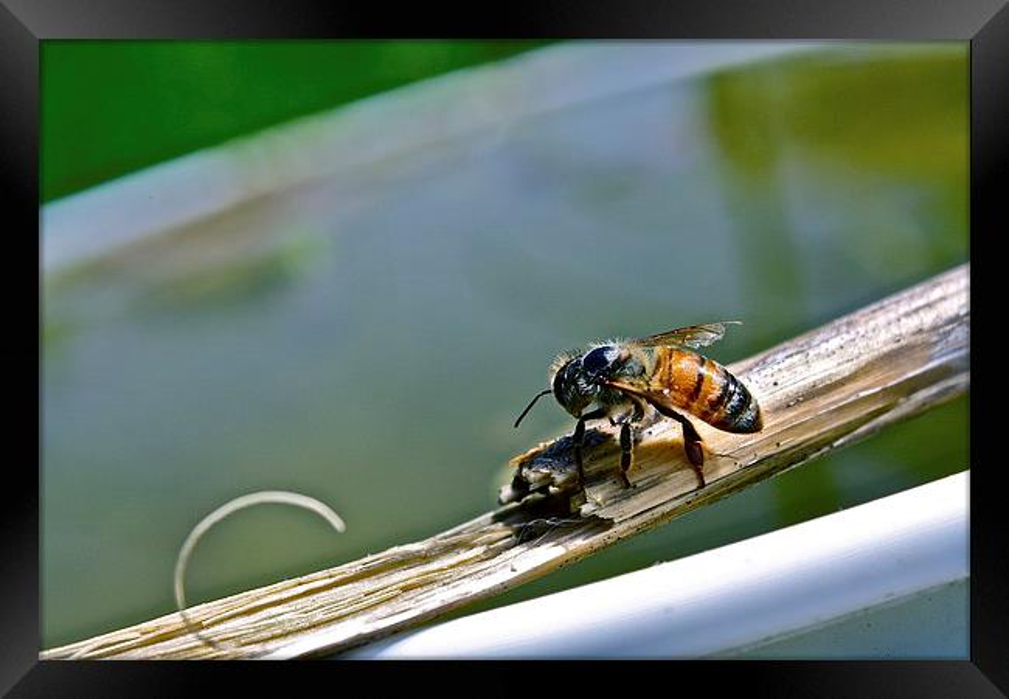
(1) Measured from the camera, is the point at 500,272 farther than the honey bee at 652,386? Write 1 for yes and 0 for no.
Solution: 1
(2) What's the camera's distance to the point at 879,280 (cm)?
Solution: 9.3 centimeters
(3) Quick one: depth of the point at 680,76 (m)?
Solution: 0.099 meters
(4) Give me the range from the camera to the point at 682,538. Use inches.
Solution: 3.6 inches
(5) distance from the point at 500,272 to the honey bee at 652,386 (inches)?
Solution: 0.9 inches
